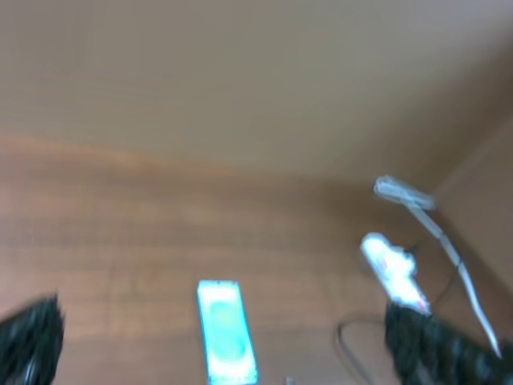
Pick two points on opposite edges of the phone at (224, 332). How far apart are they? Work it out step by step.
Physical size ≈ 6.8 cm
Endpoints: (203, 335), (248, 329)
Apparent size = √((248 − 203)² + (335 − 329)²) = 45 px
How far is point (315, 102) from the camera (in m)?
0.731
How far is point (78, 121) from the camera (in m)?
0.637
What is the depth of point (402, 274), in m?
0.671
